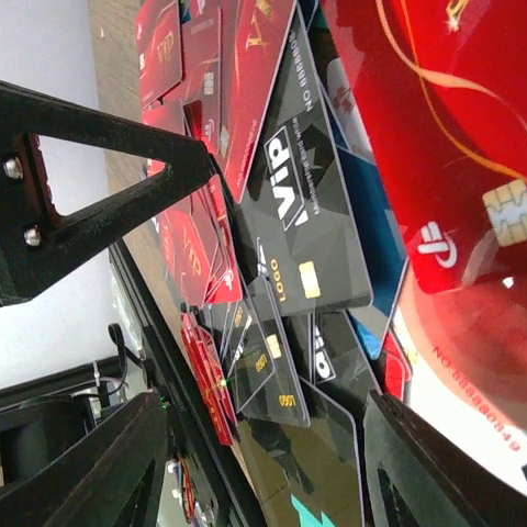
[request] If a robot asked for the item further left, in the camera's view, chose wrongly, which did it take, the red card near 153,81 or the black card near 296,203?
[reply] the black card
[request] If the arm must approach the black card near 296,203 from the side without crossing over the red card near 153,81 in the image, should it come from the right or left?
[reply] right
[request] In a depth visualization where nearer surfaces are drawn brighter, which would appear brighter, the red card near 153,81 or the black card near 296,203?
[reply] the black card
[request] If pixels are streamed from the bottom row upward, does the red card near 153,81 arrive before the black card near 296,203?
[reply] no
